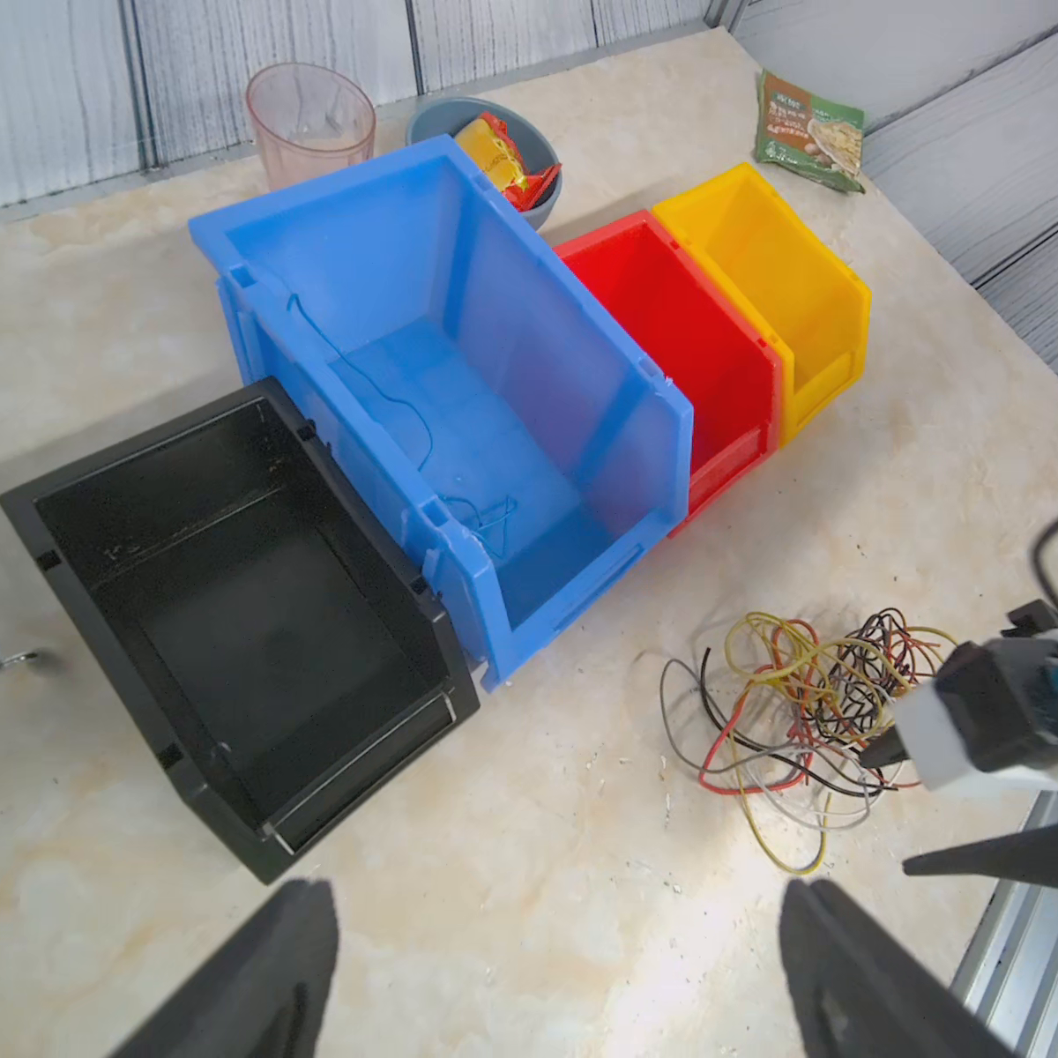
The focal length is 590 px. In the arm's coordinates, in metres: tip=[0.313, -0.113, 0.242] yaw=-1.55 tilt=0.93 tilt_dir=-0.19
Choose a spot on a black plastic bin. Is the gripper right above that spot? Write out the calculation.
Black plastic bin: pixel (259, 619)
Where the gripper would land: (421, 864)
Offset right in the picture ≈ -0.094 m
Offset up in the picture ≈ 0.110 m
Picture right, in the arm's axes = (cos(yaw), sin(yaw)) = (cos(-1.55), sin(-1.55)) = (0.021, -1.000)
Picture up, in the arm's axes = (-sin(yaw), cos(yaw)) = (1.000, 0.021)
Move = offset right × picture right + offset up × picture up = -0.094 × (0.021, -1.000) + 0.110 × (1.000, 0.021) = (0.108, 0.096) m
Target = tip + move = (0.313, -0.113) + (0.108, 0.096) = (0.421, -0.017) m
Distance to move = √(0.108² + 0.096²) = 0.144 m
Lined up (within 0.02 m)? 0.144 ≥ 0.02, so no
